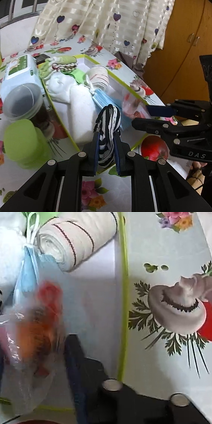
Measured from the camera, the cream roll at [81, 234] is 17 centimetres away.
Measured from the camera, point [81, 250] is 18 centimetres away.
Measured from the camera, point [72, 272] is 20 centimetres away.
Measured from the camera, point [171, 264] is 22 centimetres away.
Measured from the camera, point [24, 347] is 11 centimetres away.
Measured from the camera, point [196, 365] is 17 centimetres away.
